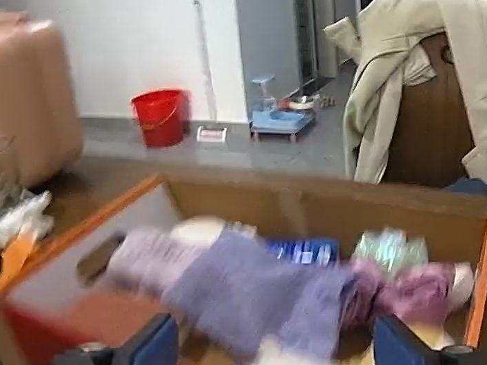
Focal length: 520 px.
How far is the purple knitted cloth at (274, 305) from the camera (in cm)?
38.6
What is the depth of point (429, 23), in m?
1.003
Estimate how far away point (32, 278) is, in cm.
37.5
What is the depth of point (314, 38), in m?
3.911
